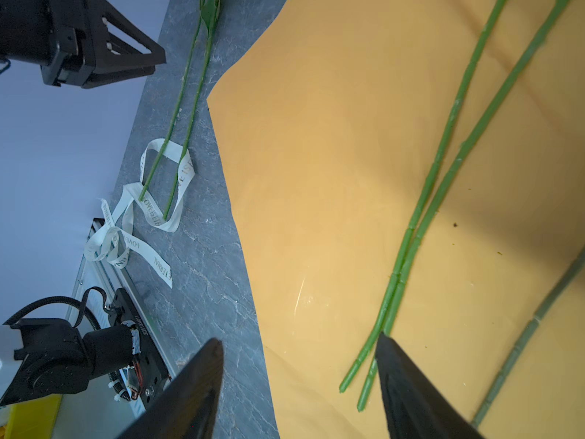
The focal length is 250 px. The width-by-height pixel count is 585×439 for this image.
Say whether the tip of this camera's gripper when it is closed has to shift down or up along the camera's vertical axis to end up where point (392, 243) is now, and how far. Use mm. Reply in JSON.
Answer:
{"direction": "up", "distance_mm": 30}

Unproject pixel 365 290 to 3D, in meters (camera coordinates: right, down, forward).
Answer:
(0.062, 0.055, 0.206)

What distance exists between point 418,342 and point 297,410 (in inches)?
5.29

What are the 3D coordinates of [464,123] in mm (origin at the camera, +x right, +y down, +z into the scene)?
(123, -64, 171)

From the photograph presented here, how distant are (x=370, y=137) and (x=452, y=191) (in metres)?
0.08

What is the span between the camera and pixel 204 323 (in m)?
0.33

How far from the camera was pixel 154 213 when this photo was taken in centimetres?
42.5

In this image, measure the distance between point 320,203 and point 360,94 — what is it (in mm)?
99

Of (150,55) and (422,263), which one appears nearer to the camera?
(422,263)

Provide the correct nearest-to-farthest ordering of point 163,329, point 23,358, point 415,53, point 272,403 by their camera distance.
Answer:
point 415,53 → point 272,403 → point 23,358 → point 163,329

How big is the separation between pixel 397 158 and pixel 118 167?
23.36 inches

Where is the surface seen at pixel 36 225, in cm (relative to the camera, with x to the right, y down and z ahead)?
(-52.9, 1.0, 52.5)

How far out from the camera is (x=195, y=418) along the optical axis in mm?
80

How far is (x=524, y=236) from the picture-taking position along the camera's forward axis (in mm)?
150

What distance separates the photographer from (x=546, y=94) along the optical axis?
0.15 meters

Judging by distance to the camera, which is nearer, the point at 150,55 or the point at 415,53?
the point at 415,53

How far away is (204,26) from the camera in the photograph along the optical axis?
38.0 centimetres

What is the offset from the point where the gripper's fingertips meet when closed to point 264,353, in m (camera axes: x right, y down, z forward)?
(-0.031, 0.085, 0.170)

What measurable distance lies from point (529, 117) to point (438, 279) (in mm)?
114

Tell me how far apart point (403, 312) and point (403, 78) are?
175 millimetres

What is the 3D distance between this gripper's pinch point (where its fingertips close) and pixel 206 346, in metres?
0.03

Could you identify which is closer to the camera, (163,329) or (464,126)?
(464,126)

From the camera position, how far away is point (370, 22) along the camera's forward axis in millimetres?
217

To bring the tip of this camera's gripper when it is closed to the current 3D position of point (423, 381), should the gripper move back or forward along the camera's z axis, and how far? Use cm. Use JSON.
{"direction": "back", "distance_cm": 2.7}

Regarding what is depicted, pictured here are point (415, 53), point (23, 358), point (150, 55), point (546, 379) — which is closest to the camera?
point (546, 379)

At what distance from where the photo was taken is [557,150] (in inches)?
5.60

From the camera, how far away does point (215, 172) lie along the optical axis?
1.104 ft
